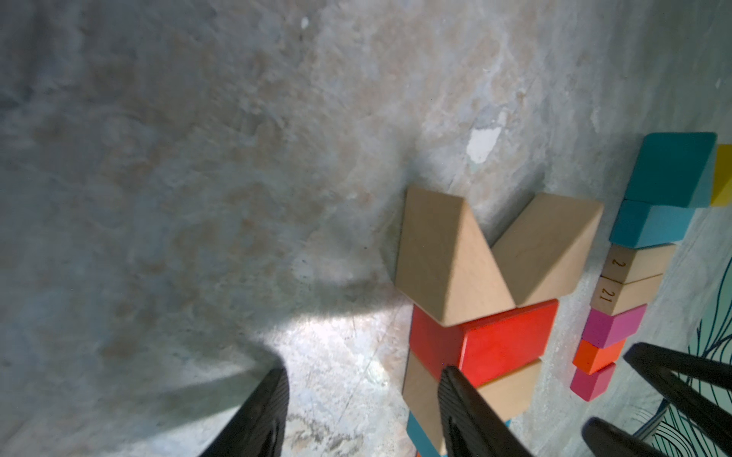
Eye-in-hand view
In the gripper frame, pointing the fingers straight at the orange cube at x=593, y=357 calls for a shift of 18.7 centimeters right and 8.8 centimeters down.
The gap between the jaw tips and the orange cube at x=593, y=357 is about 22.1 centimeters.
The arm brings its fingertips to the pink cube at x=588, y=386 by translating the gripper 19.5 centimeters right, 12.1 centimeters down and 7.8 centimeters forward.
